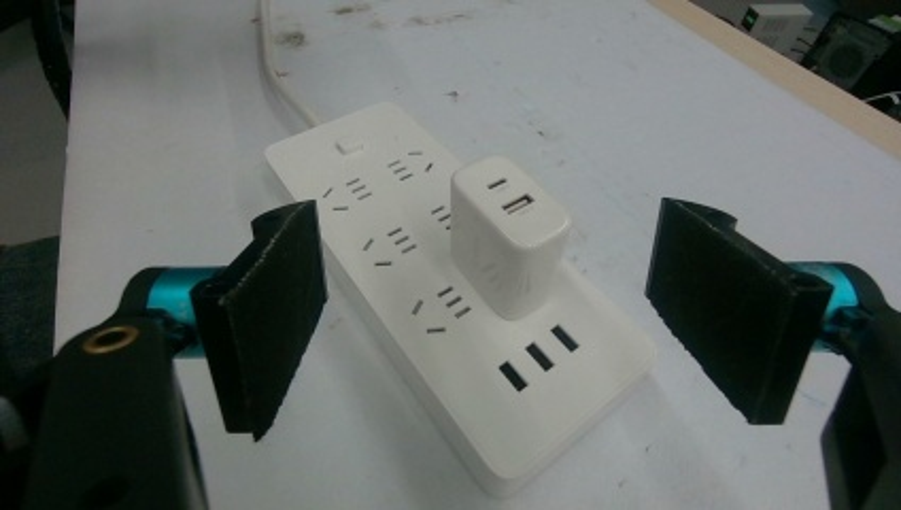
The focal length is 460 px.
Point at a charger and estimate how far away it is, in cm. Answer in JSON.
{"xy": [508, 232], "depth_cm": 16.0}
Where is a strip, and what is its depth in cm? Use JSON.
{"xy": [383, 228], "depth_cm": 22.4}
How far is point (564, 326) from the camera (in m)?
0.19
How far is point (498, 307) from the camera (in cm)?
19.2
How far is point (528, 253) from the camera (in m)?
0.16
